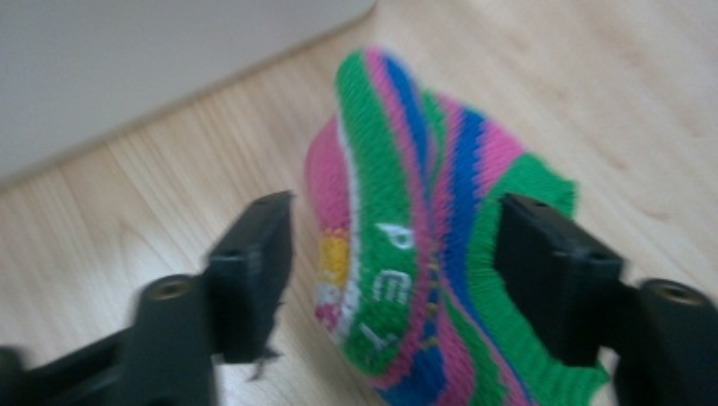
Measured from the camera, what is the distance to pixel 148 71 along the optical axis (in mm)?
173

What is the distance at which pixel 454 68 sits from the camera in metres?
0.20

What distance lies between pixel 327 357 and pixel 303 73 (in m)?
0.14

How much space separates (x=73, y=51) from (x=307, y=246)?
0.14m

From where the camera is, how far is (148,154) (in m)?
0.16

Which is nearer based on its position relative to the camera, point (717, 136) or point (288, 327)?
point (288, 327)

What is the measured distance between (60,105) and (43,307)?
8.7 centimetres

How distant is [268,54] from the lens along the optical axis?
0.18 m

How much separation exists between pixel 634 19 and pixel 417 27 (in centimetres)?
15.1

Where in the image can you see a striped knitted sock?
[424, 246]

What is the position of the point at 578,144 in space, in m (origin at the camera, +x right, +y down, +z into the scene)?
(0.122, -0.032, 0.203)

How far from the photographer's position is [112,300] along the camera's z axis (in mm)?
146

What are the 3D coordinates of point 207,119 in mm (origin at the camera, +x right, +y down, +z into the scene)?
(-71, -39, 173)

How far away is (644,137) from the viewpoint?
0.21m

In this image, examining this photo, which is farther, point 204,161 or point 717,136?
point 717,136

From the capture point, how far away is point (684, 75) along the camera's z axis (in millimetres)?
231

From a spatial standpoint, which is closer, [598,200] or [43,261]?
[43,261]

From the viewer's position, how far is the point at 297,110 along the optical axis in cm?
18.1
